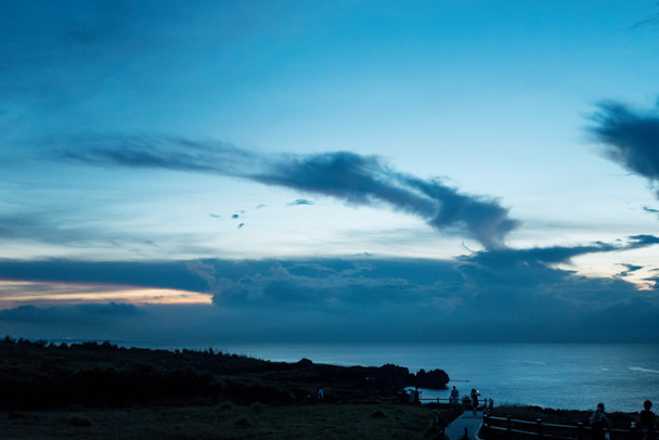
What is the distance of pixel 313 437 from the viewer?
81.4 feet

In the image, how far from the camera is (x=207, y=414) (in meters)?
32.7

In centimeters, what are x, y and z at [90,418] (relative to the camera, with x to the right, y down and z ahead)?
(-1123, 945, 3016)

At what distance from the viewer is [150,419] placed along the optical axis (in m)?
30.6

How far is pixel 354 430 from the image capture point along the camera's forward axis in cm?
2690

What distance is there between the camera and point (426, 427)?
96.9 ft

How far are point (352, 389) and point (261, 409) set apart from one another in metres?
31.3

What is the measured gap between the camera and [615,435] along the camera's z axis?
892 inches

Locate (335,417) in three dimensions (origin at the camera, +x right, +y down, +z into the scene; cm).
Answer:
(31, 1012, 3219)

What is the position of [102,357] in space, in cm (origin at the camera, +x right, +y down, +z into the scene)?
(-2098, 1287, 5961)

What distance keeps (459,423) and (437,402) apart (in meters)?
14.9

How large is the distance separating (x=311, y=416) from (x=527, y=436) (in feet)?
41.1

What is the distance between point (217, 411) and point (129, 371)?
9.27 m

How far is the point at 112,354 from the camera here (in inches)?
2536

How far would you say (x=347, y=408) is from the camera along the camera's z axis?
38417 millimetres

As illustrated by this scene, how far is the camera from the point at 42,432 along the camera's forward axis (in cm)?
2546

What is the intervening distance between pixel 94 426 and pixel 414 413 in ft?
56.7
